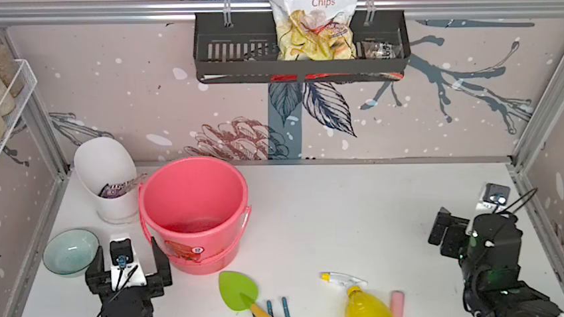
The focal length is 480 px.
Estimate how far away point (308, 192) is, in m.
1.275
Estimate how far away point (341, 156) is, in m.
1.272
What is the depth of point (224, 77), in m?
0.931
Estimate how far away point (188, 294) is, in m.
0.996
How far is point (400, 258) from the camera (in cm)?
106.8
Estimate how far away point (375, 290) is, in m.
0.981
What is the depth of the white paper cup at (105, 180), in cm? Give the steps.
Edges: (105, 136), (105, 223)
Actual span ≈ 19.9 cm
Apparent span = 223 - 136 = 87 px
Depth = focal length · actual span / apparent span = 480 · 19.9 / 87 = 109.8 cm
